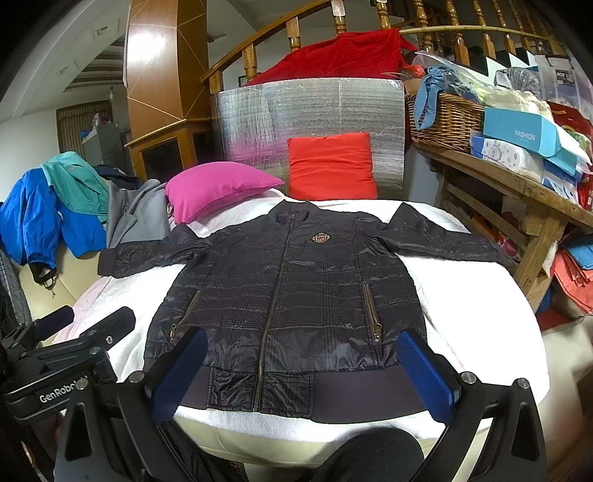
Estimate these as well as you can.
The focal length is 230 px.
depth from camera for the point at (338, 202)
85.6 centimeters

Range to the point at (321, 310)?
38.0 centimeters

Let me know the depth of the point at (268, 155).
113.0 centimeters

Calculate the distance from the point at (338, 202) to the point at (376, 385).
71.1 centimeters

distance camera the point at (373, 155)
105.9 centimeters

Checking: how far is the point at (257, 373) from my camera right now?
29.6 centimeters

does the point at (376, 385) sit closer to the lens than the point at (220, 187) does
yes

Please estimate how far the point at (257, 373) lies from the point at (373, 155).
113.4 centimeters

